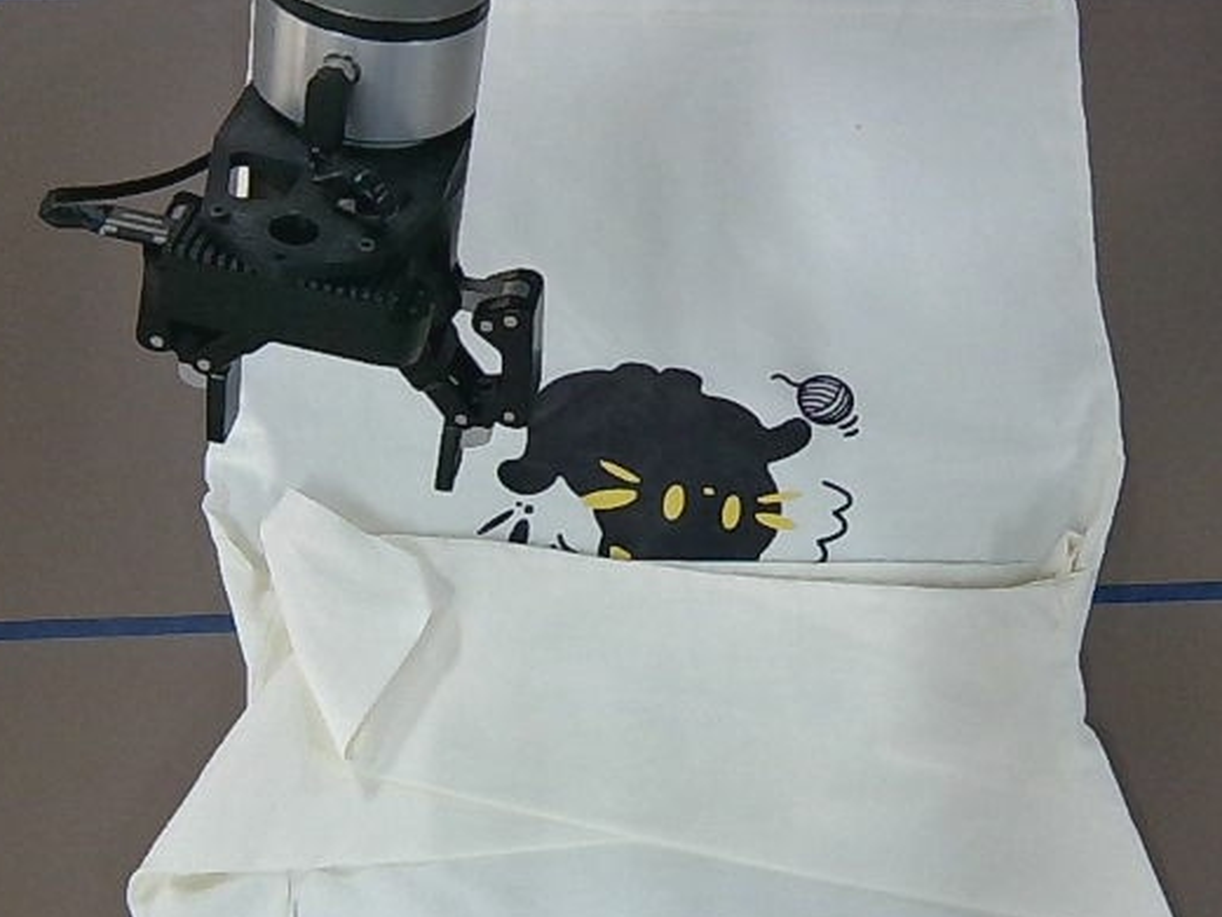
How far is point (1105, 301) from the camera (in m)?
0.917
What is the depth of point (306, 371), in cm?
87.7
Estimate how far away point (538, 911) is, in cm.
76.6
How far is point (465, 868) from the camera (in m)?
0.774
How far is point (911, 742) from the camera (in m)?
0.797
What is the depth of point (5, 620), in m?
0.815
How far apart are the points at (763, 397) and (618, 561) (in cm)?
12.2
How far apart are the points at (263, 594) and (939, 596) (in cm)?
34.1
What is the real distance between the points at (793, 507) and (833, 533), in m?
0.025
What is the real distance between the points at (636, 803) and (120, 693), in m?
0.264
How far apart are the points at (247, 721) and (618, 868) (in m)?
0.194
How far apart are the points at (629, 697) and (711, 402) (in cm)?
16.7
